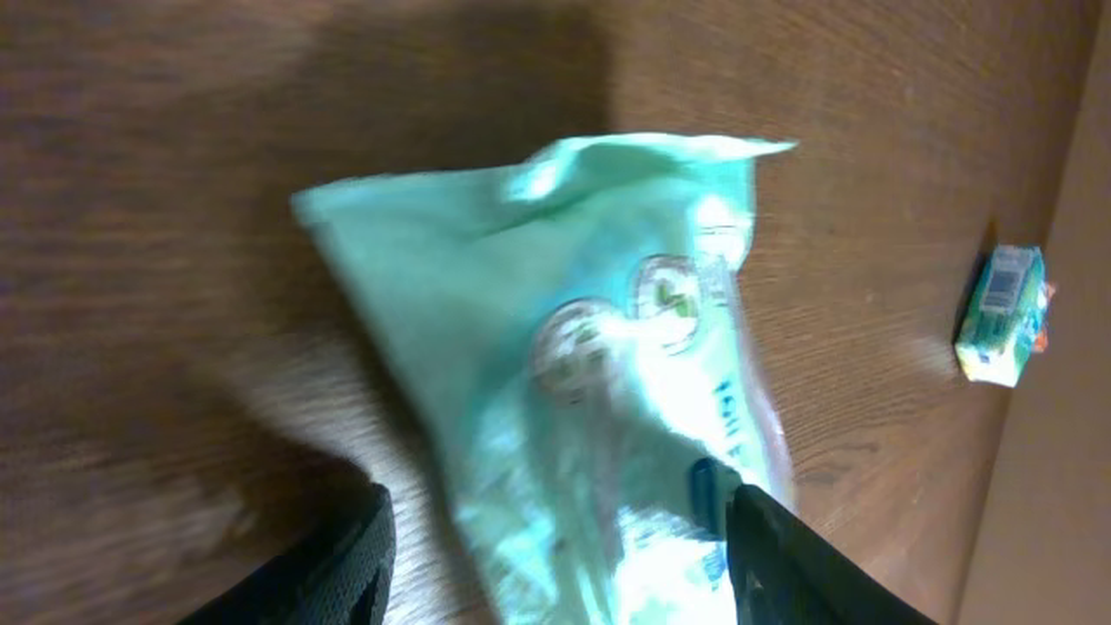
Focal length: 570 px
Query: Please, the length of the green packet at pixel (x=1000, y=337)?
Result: 8.8 centimeters
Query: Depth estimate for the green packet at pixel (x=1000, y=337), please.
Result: 33.5 centimeters
